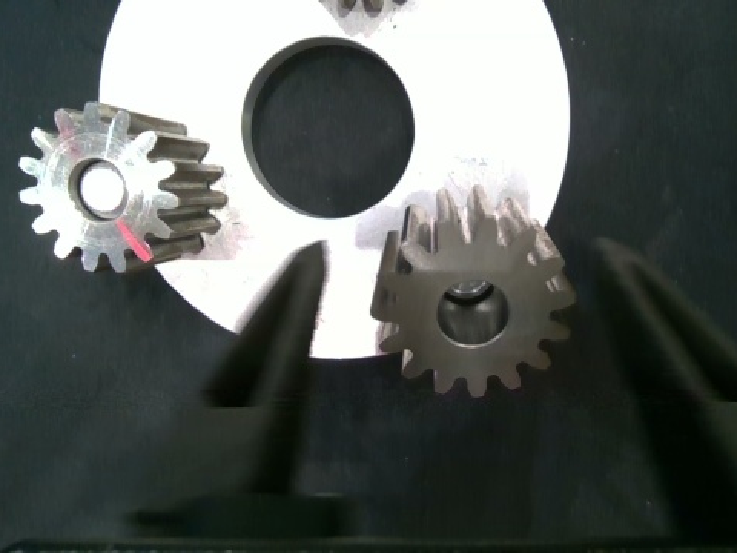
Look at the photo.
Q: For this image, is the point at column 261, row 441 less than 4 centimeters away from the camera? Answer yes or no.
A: No.
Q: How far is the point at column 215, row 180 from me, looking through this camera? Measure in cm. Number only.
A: 14.9
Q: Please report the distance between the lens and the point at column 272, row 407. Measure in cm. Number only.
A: 7.9
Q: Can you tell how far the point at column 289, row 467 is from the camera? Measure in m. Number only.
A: 0.084
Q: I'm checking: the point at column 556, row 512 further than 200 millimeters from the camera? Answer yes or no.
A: No.
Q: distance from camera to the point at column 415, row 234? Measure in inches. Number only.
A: 4.2
